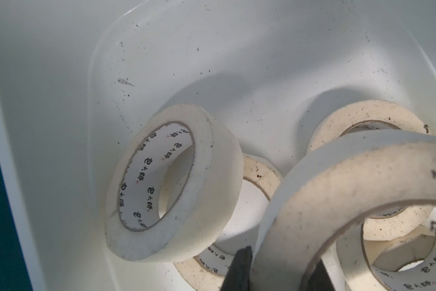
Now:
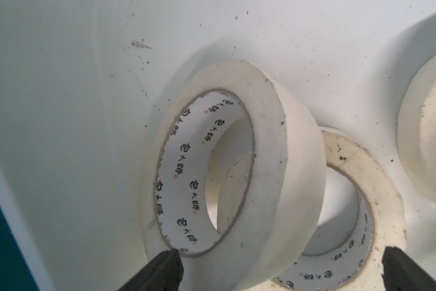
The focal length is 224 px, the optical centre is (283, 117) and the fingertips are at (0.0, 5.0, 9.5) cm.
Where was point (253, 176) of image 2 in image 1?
[189, 177]
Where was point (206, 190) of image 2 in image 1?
[160, 197]
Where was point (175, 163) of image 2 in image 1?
[139, 172]
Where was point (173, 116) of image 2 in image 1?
[142, 137]
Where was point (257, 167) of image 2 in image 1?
[193, 171]
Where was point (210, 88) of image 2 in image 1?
[172, 121]
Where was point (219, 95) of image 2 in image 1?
[178, 125]
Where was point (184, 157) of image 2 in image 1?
[146, 168]
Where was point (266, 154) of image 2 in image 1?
[199, 164]
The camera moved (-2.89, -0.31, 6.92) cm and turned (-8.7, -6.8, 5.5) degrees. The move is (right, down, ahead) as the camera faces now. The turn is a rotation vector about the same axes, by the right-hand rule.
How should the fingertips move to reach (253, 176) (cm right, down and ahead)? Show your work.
Same point in image 1: (189, 177)
Lens distortion: small
Corrected for the turn = (189, 177) rotated by (8.7, 6.8, -5.5) degrees = (225, 147)
Shift in y = 147 − 176 = -29 px
Pixels from centre = 147 − 117 = 30 px
Depth = (focal length × move down − pixels from centre × move ahead) / shift = (224 × (-0.31) − 30 × 6.92) / (-29) = (-69.44 − 207.6) / (-29) = -277.04 / (-29) = 9.6 cm
Right of the camera = (x − centre x) × depth / focal length = (253 − 283) × 9.6 / 224 = -1.3 cm
Down from the camera = (y − centre y) × depth / focal length = (176 − 117) × 9.6 / 224 = 2.5 cm
Offset = (right, down, depth) − fingertips = (-1.3, 2.5, 9.6) − (0.0, 5.0, 9.5) = (-1.3, -2.5, 0.1) cm
If I closed now, would that point be between the fingertips? no
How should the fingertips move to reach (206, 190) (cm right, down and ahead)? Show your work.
Same point in image 1: (160, 197)
Lens distortion: small, but non-square pixels can throw off triangulation
Depth by eye ≈ 17.2 cm
Right of the camera ≈ -5.9 cm
Down from the camera ≈ 5.3 cm
Offset = (right, down, depth) − fingertips = (-5.9, 5.3, 17.2) − (0.0, 5.0, 9.5) = (-5.9, 0.3, 7.7) cm
If I closed now, would that point be between the fingertips? no
